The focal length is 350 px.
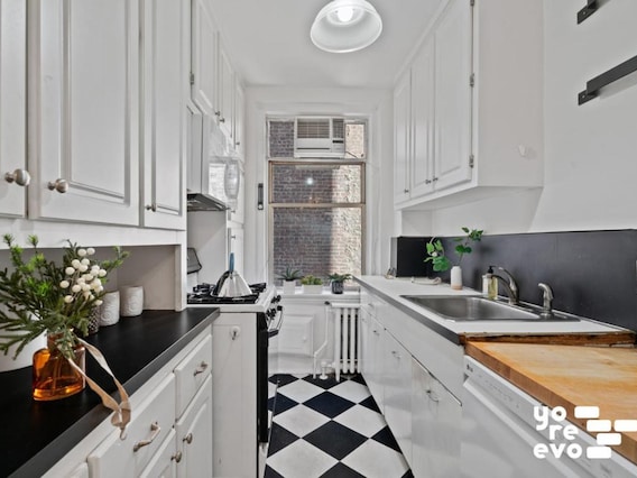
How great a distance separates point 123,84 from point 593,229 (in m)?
1.80

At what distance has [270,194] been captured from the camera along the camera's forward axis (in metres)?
3.33

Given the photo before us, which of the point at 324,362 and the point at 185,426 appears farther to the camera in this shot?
the point at 324,362

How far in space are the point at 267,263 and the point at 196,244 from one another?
36.9 inches

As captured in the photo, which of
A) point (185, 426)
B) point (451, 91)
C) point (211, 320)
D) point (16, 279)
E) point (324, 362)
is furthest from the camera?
point (324, 362)

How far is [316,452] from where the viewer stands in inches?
77.2

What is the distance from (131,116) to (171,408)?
3.16ft

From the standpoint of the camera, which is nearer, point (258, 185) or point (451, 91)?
point (451, 91)

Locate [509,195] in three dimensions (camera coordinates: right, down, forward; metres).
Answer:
(1.06, -0.24, 1.97)

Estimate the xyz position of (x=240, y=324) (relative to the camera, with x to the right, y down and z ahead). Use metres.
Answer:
(-0.38, 0.42, 1.68)

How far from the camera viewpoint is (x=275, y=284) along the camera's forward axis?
3336 mm

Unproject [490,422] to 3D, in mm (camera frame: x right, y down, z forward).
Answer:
(486, 520, 1003)

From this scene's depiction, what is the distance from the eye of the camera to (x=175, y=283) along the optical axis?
5.30ft

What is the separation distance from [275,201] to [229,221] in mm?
917

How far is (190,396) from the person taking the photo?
1.27 meters

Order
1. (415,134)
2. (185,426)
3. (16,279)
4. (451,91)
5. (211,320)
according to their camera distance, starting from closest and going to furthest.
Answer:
(16,279) < (185,426) < (211,320) < (451,91) < (415,134)

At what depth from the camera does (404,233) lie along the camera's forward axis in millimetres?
3057

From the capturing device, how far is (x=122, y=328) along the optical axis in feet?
4.28

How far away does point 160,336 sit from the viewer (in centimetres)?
120

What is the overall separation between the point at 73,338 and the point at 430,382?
1303mm

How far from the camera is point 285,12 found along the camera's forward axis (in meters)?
2.11

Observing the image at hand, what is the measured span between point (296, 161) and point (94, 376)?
2.74 metres

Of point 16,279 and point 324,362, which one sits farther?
point 324,362
